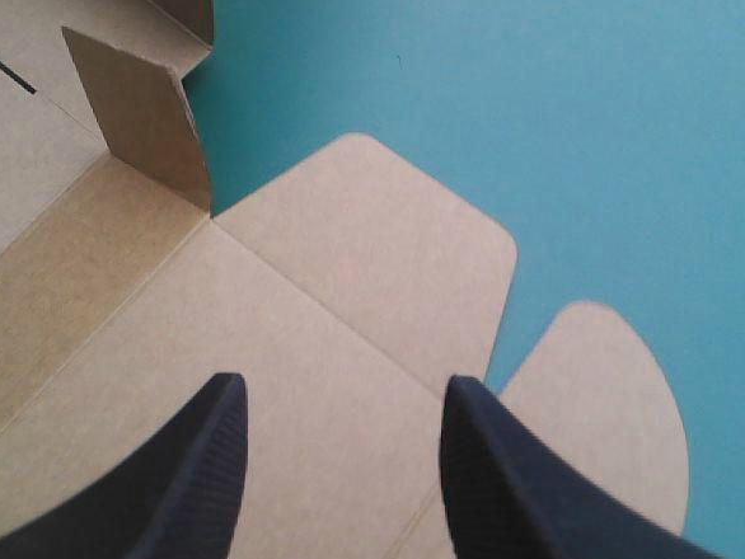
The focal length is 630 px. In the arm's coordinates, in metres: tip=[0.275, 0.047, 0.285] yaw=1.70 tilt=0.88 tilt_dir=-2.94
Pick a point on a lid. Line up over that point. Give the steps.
Lid: at (364, 259)
Where the gripper would land: (370, 534)
Offset right in the image ≈ -0.002 m
Offset up in the image ≈ 0.147 m
Image right, in the arm's axes = (cos(yaw), sin(yaw)) = (cos(1.70), sin(1.70)) = (-0.129, 0.992)
Image up, in the arm's axes = (-sin(yaw), cos(yaw)) = (-0.992, -0.129)
Move = offset right * image right + offset up * image up = -0.002 * (-0.129, 0.992) + 0.147 * (-0.992, -0.129) = (-0.146, -0.021) m
Goal = tip + move = (0.275, 0.047) + (-0.146, -0.021) = (0.129, 0.026) m
Distance to move = sqrt((-0.146)^2 + (-0.021)^2) = 0.148 m
Lined up before moving (within 0.02 m)? 0.148 >= 0.02, so no
